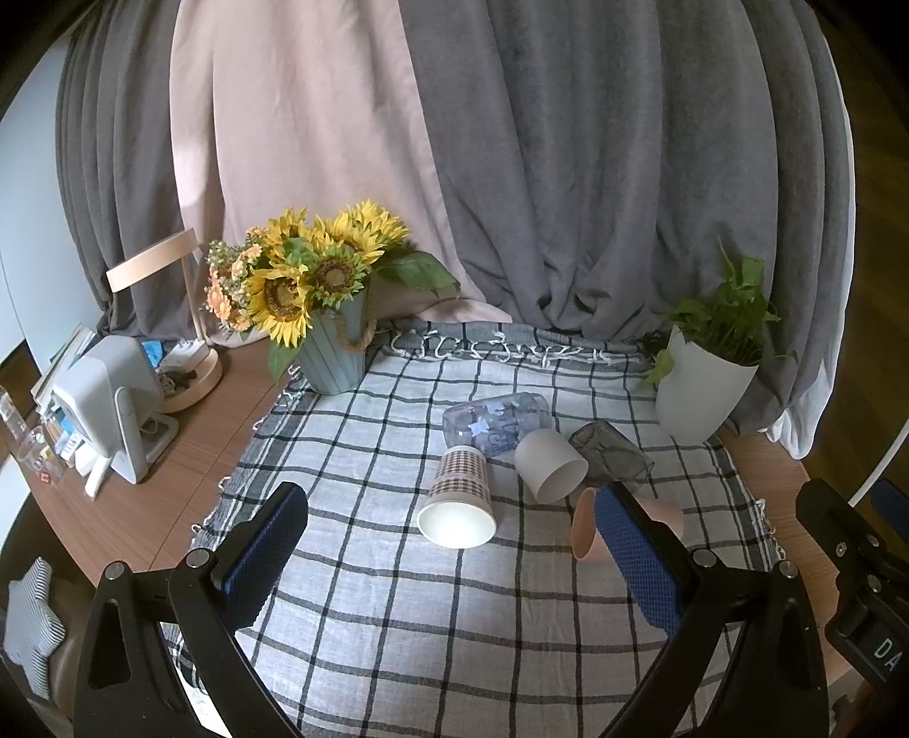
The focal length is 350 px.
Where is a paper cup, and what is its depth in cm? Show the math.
Location: (547, 462)
Edge pixels: (525, 482), (571, 446)
Span in pixels = √((571 - 525)² + (482 - 446)²) = 58 px
Real span ≈ 6.2 cm
Depth = focal length × real span / span in pixels = 350 × 6.2 / 58 = 37.4 cm
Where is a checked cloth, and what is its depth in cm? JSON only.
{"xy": [383, 631], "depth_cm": 25.6}
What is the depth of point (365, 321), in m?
0.473
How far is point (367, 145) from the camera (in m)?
0.399
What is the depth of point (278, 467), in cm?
40.4
